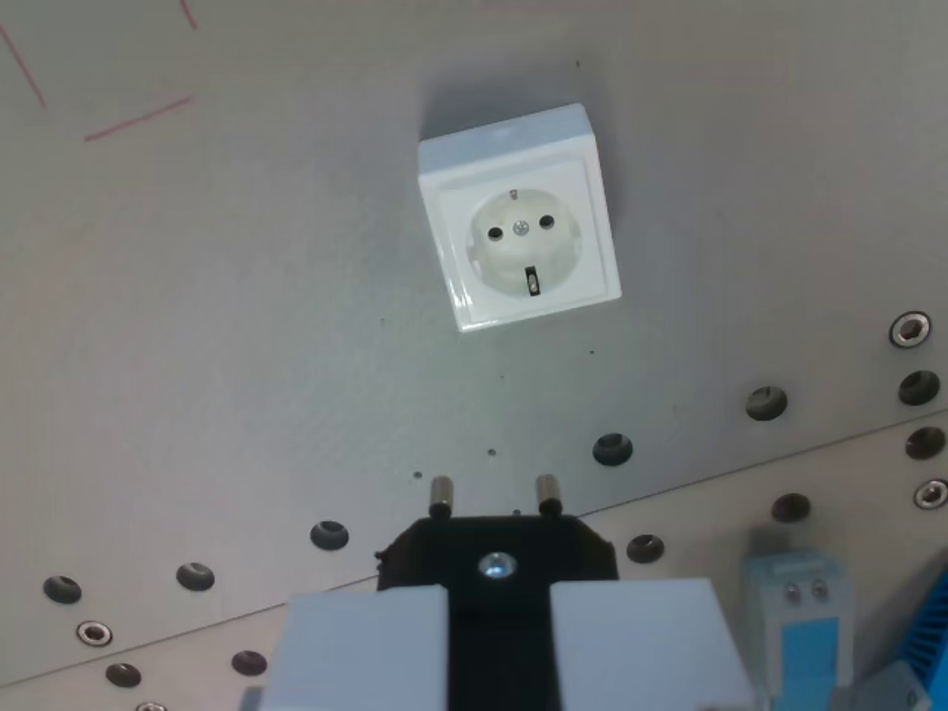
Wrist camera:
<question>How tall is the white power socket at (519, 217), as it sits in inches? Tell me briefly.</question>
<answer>Its top is 2.0 inches up.</answer>
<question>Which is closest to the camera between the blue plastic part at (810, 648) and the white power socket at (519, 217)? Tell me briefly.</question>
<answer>That's the white power socket.</answer>
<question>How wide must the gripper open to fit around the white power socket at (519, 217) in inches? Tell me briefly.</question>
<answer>2.3 inches wide.</answer>
